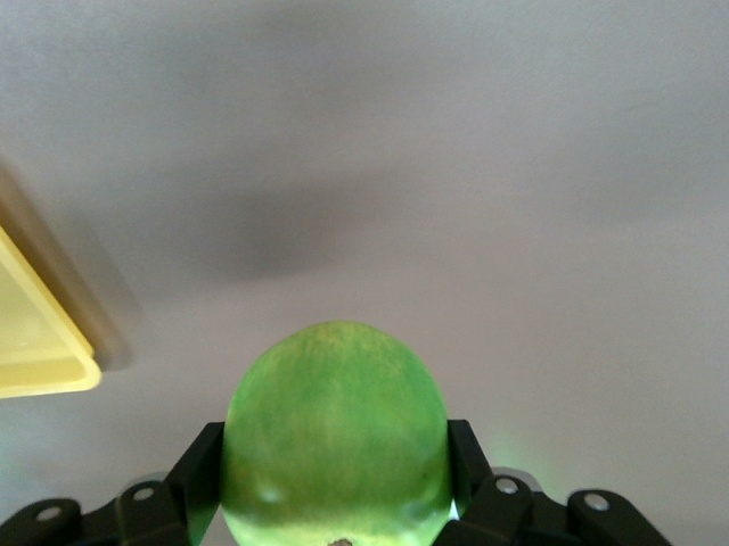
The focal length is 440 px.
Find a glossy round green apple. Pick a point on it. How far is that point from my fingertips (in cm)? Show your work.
Where the fingertips would meet: pixel (338, 435), depth ≈ 16.4 cm
Glossy round green apple: pixel (335, 438), depth ≈ 12.3 cm
Forward = object depth - fingertip depth = 12.3 - 16.4 = -4.1 cm
Right of the fingertips ≈ 0.2 cm
Down from the fingertips ≈ -1.4 cm
Straight-line distance = sqrt(forward^2 + right^2 + down^2) = sqrt((-4.1)^2 + 0.2^2 + (-1.4)^2) = 4.3 cm
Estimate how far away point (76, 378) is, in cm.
46.7
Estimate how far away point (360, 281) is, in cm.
40.8
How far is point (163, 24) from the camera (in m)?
0.289
